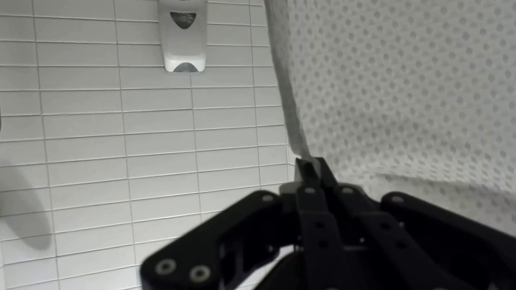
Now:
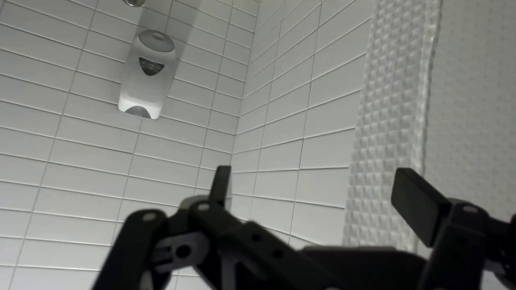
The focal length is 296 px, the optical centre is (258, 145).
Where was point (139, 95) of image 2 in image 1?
[182, 52]
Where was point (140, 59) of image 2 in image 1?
[171, 13]
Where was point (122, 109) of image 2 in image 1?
[170, 70]
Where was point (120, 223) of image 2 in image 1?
[200, 172]
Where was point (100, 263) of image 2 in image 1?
[195, 208]
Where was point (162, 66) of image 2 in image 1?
[194, 15]
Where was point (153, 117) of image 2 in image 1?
[200, 69]
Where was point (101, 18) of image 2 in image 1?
out of view
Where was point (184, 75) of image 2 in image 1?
[215, 17]
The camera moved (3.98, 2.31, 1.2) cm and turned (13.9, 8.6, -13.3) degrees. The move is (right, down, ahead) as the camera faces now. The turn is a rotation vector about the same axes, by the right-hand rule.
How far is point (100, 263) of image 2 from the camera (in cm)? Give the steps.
Same point in image 1: (195, 208)
Lens distortion: small
With the camera's turn undone = (195, 208) rotated by (-13.9, -8.6, 13.3) degrees = (115, 269)
Shift in x = 115 − 100 = 15 px
Pixels from centre = 115 − 258 = -143 px
Depth = (focal length × move right − pixels from centre × move ahead) / shift = (296 × 3.98 − (-143) × 1.2) / 15 = (1178.08 − (-171.6)) / 15 = 1349.68 / 15 = 90.0 cm
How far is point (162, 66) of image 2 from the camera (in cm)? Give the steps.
Same point in image 1: (194, 15)
Lens distortion: small
With the camera's turn undone = (194, 15) rotated by (-13.9, -8.6, 13.3) degrees = (176, 75)
Shift in x = 176 − 162 = 14 px
Pixels from centre = 176 − 258 = -82 px
Depth = (focal length × move right − pixels from centre × move ahead) / shift = (296 × 3.98 − (-82) × 1.2) / 14 = (1178.08 − (-98.4)) / 14 = 1276.48 / 14 = 91.2 cm
